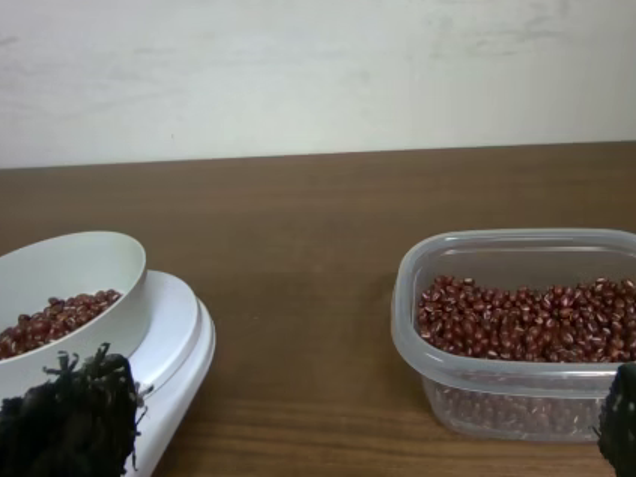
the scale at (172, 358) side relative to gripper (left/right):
Left.
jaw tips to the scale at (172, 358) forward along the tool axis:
15.4 centimetres.
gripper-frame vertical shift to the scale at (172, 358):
Down 13.3 centimetres.
